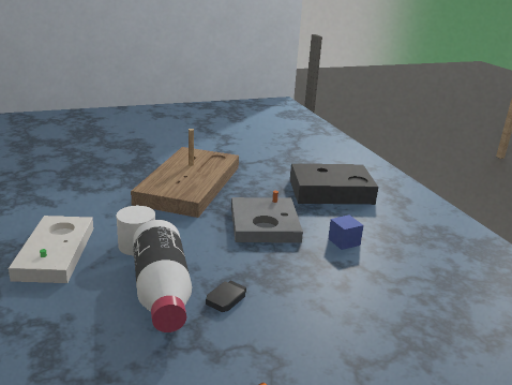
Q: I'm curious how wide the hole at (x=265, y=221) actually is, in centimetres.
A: 3.2cm.
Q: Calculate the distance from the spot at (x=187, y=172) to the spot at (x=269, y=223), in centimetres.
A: 15.9cm.
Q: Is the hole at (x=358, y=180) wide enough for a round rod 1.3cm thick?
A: Yes.
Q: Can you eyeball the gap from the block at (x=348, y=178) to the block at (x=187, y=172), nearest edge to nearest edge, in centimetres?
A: 8.5cm.
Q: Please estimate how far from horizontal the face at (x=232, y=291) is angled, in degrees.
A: 3°.
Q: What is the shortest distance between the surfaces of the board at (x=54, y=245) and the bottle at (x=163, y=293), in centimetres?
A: 6.1cm.
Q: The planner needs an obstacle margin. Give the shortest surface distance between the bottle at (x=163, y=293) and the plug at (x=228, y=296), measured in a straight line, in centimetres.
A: 1.8cm.
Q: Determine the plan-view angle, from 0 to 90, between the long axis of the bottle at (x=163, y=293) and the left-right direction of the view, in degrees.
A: 76°.
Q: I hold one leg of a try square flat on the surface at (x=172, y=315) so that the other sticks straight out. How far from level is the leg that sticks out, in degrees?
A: 0°.
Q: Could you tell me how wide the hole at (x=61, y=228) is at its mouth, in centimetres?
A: 2.9cm.
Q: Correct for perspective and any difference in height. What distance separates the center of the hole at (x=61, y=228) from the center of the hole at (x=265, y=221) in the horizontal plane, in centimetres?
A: 23.9cm.
